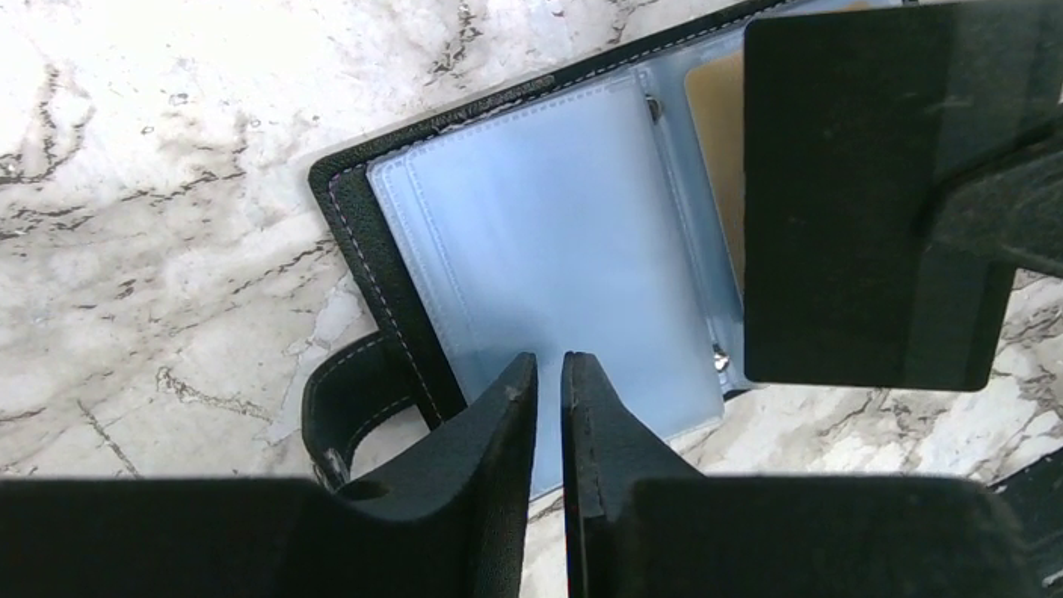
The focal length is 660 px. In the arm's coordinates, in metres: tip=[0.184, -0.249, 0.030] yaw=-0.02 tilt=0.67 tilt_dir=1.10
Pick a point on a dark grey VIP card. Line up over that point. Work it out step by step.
Dark grey VIP card: at (899, 91)
Where the gripper would land: (534, 345)
Gap right in the image ≈ 0.055 m
Gap up in the image ≈ 0.060 m
Image right, in the arm's axes = (cos(yaw), sin(yaw)) = (cos(-0.02), sin(-0.02)) = (1.000, -0.020)
Image up, in the arm's axes = (-sin(yaw), cos(yaw)) = (0.020, 1.000)
Move = gap right × image right + gap up × image up = 0.055 × (1.000, -0.020) + 0.060 × (0.020, 1.000) = (0.056, 0.059) m
Target = tip + move = (0.184, -0.249) + (0.056, 0.059) = (0.240, -0.190) m
Length of the move = √(0.056² + 0.059²) = 0.081 m
Lined up already (within 0.02 m)? 0.081 ≥ 0.02, so no
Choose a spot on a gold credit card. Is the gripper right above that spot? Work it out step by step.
Gold credit card: at (716, 79)
Where the gripper would land: (534, 345)
Gap right in the image ≈ 0.042 m
Gap up in the image ≈ 0.063 m
Image right, in the arm's axes = (cos(yaw), sin(yaw)) = (cos(-0.02), sin(-0.02)) = (1.000, -0.020)
Image up, in the arm's axes = (-sin(yaw), cos(yaw)) = (0.020, 1.000)
Move = gap right × image right + gap up × image up = 0.042 × (1.000, -0.020) + 0.063 × (0.020, 1.000) = (0.043, 0.062) m
Target = tip + move = (0.184, -0.249) + (0.043, 0.062) = (0.227, -0.187) m
Length of the move = √(0.043² + 0.062²) = 0.075 m
Lined up (within 0.02 m)? 0.075 ≥ 0.02, so no
